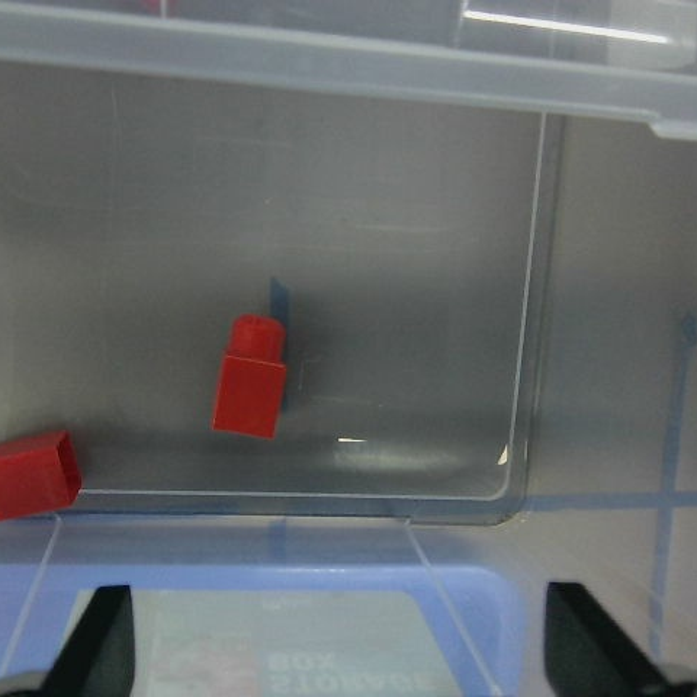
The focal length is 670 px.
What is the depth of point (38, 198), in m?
0.333
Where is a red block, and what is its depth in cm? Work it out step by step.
Position in the image: (29, 475)
Opposite edges: (4, 443), (22, 516)
Apparent size = √((22 − 4)² + (516 − 443)²) = 75 px
True size ≈ 3.8 cm
Depth = focal length × true size / apparent size = 670 × 3.8 / 75 = 33.9 cm
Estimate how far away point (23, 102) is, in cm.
32.6
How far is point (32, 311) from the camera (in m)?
0.339
